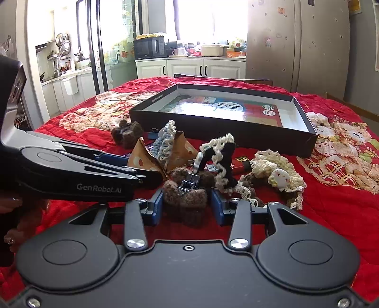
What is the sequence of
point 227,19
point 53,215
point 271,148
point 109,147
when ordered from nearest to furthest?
1. point 53,215
2. point 271,148
3. point 109,147
4. point 227,19

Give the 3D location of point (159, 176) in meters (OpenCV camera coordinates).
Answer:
(-0.031, 0.030, 0.187)

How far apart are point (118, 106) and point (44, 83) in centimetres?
354.2

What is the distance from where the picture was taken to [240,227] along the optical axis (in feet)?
0.220

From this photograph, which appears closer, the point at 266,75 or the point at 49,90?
the point at 266,75

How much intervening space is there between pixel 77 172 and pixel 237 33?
7.527 ft

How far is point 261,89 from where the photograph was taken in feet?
1.755

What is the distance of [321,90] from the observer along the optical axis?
1.078 meters

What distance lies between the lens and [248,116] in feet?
1.137

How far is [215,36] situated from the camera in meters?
1.897

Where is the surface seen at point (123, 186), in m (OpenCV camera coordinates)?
(-0.045, 0.026, 0.115)

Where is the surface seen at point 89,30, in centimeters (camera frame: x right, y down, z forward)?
(-103.6, -123.6, 131.5)

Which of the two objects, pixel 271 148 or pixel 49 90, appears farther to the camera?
pixel 49 90

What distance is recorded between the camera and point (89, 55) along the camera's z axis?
147.0 centimetres

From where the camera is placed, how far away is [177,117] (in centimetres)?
27.7

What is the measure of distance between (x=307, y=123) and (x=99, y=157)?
1.052 feet

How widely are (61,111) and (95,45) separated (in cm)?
226.5

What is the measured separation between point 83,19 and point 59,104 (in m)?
1.851

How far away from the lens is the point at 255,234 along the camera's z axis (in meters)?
0.128

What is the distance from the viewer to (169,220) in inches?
6.03

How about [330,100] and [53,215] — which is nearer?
[53,215]

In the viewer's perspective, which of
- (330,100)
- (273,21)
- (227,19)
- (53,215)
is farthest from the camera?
(227,19)

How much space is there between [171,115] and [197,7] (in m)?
2.340
